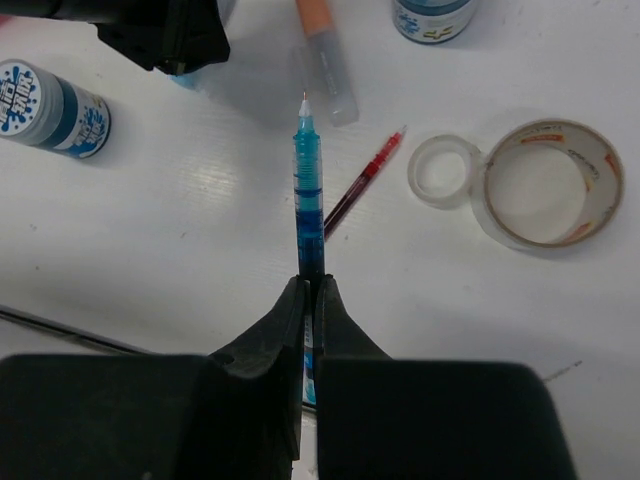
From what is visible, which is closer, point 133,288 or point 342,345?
point 342,345

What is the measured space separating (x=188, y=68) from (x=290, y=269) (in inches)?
6.64

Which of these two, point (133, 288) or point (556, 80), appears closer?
point (556, 80)

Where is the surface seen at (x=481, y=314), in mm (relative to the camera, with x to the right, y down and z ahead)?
(115, 58, 293)

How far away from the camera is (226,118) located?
13.43 inches

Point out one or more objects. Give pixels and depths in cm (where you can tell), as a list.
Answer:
- smaller clear ring (414, 171)
- tape ring (541, 240)
- blue pen (308, 190): 12.9 cm

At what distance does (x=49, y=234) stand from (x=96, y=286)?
0.073m

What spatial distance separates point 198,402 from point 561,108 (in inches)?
13.01

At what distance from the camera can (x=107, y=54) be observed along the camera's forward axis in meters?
0.368

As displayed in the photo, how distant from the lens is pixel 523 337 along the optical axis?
28.7 cm

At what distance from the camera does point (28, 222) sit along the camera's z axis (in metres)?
0.380

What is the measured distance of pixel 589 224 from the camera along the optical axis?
261 millimetres

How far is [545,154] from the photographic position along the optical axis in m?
0.286

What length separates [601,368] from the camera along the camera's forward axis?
276mm

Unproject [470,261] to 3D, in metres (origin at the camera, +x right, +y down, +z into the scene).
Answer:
(0.107, 0.018, 0.296)

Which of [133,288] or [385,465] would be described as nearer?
[385,465]

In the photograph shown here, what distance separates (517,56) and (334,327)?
0.957ft

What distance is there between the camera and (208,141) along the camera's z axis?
0.344 meters
